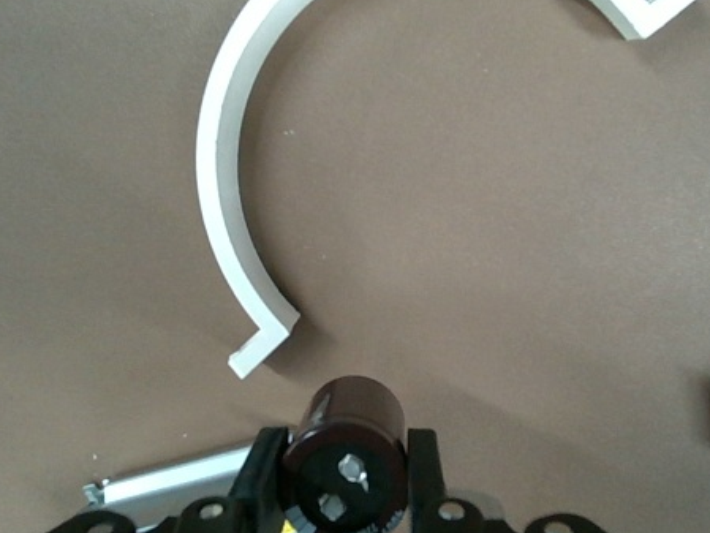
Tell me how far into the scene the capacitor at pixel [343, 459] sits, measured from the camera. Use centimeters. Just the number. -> 14.6
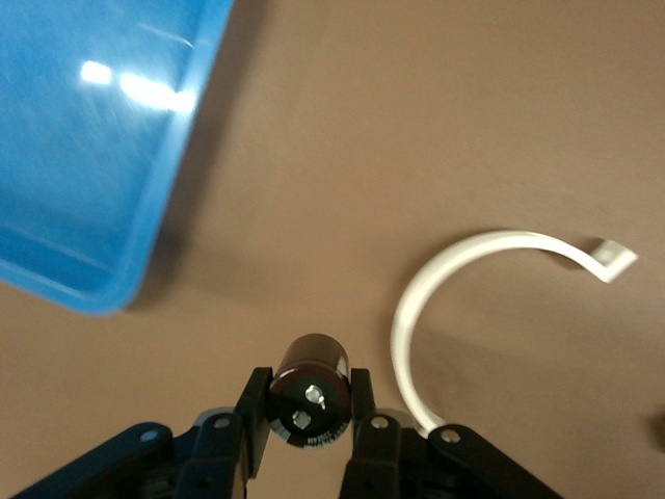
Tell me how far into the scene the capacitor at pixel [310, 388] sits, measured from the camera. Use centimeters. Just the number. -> 14.5
